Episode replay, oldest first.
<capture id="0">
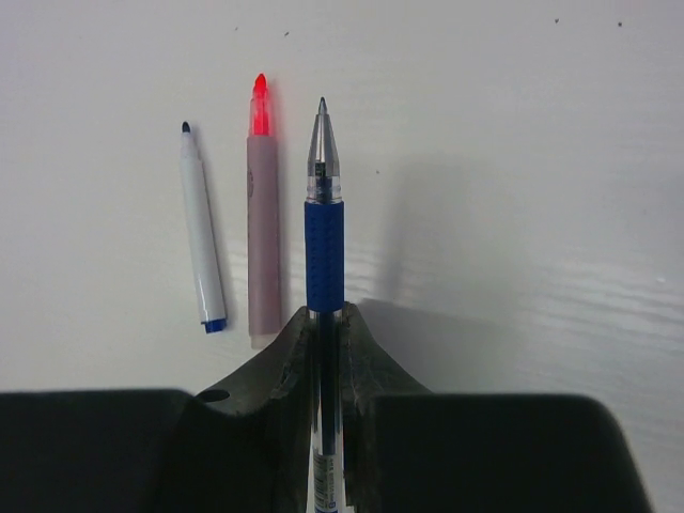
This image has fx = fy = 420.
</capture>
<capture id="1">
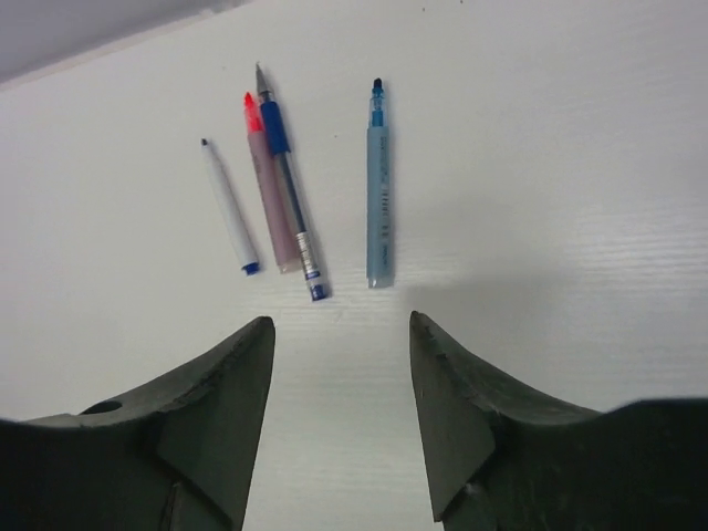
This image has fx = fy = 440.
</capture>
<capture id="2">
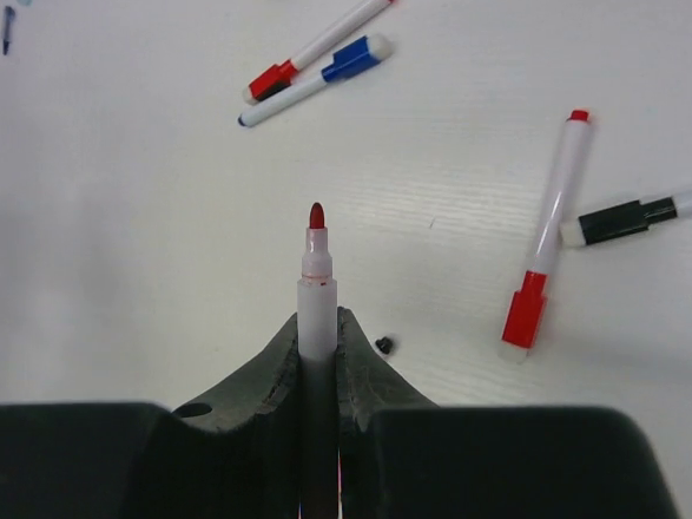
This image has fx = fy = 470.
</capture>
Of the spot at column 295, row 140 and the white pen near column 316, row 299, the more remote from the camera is the spot at column 295, row 140.
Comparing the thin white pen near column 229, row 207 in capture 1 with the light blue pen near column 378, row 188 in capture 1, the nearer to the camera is the light blue pen.
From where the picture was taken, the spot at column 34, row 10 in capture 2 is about 46.7 cm away.
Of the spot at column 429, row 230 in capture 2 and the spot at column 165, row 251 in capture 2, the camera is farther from the spot at column 165, row 251 in capture 2.
